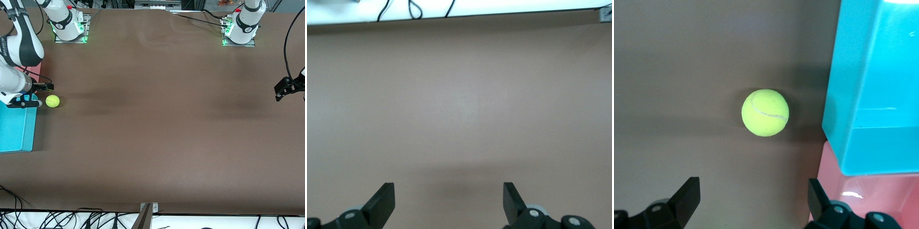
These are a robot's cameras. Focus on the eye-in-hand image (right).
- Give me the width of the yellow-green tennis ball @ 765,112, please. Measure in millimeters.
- 68 millimeters.
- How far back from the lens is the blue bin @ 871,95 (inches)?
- 12.1 inches.
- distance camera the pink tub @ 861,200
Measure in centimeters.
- 40.3 centimeters.
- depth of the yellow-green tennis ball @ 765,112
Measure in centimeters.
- 24.4 centimeters.
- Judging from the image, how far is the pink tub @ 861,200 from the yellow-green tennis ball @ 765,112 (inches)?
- 12.8 inches.
